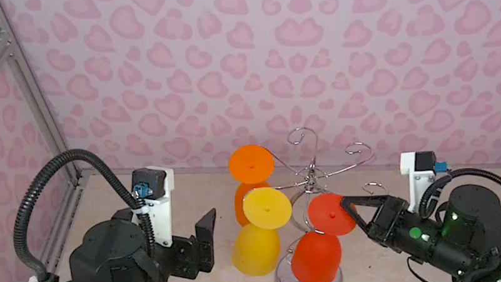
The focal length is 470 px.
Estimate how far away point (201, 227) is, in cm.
56.6
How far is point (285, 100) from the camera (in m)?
1.106
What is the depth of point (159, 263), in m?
0.538
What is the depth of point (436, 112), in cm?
113.5
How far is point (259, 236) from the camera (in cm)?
79.2
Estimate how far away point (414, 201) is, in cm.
63.8
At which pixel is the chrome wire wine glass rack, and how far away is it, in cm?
(299, 185), 76.6 cm
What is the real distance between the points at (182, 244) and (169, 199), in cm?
5.6
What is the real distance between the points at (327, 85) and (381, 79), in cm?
12.3
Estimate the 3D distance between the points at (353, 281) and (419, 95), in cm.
46.5
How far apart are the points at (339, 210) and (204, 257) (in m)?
0.226
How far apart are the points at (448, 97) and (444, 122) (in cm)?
7.1
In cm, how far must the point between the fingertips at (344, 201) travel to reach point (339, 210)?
1.9
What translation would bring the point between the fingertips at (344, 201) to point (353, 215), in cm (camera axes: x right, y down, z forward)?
1.0, 2.2, -2.3
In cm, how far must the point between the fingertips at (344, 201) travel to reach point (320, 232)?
6.9
